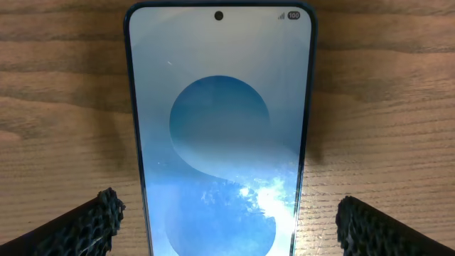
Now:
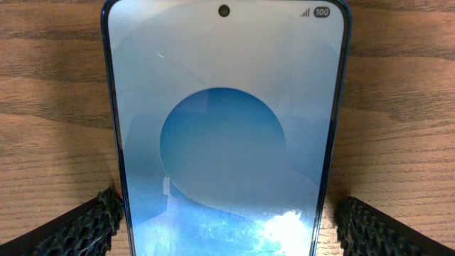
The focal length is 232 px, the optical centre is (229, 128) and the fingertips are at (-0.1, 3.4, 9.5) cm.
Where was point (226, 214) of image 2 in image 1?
[224, 181]
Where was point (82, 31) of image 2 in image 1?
[107, 34]
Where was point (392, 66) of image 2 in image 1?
[354, 57]
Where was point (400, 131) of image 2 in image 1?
[364, 110]
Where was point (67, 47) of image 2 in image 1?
[95, 46]
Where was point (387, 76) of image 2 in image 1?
[351, 65]
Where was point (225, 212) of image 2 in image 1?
[222, 179]
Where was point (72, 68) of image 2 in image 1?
[98, 64]
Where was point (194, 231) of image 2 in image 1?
[197, 196]
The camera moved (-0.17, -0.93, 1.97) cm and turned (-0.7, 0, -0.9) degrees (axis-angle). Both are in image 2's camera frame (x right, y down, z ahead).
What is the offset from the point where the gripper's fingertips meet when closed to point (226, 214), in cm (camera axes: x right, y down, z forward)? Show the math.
Same point in image 1: (224, 181)
Lens distortion: small
Corrected for the turn = (224, 181) rotated by (0.7, 0, 0.9) degrees = (223, 178)
Disparity in y = 178 - 214 = -36 px
Pixels from centre = 178 - 128 = 50 px
Depth = (focal length * move down - pixels from centre * move ahead) / disparity = (232 * (-0.93) - 50 * 1.97) / (-36) = (-215.76 - 98.5) / (-36) = -314.26 / (-36) = 8.7 cm
Right of the camera = (x - centre x) * depth / focal length = (226 - 229) * 8.7 / 232 = -0.1 cm
Down from the camera = (y - centre y) * depth / focal length = (214 - 128) * 8.7 / 232 = 3.2 cm
Offset = (right, down, depth) - fingertips = (-0.1, 3.2, 8.7) - (-0.1, 3.4, 9.5) = (0.0, -0.2, -0.8) cm
Is that point where the fingertips would close? yes
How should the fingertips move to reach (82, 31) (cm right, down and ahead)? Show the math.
Same point in image 1: (107, 34)
Lens distortion: small
Corrected for the turn = (107, 34) rotated by (0.7, 0, 0.9) degrees = (108, 29)
Disparity in x = 108 - 82 = 26 px
Pixels from centre = 108 - 229 = -121 px
Depth = (focal length * move right - pixels from centre * move ahead) / disparity = (232 * (-0.17) - (-121) * 1.97) / 26 = (-39.44 - (-238.37)) / 26 = 198.93 / 26 = 7.7 cm
Right of the camera = (x - centre x) * depth / focal length = (82 - 229) * 7.7 / 232 = -4.9 cm
Down from the camera = (y - centre y) * depth / focal length = (31 - 128) * 7.7 / 232 = -3.2 cm
Offset = (right, down, depth) - fingertips = (-4.9, -3.2, 7.7) - (-0.1, 3.4, 9.5) = (-4.8, -6.6, -1.8) cm
Is that point where the fingertips would close? no
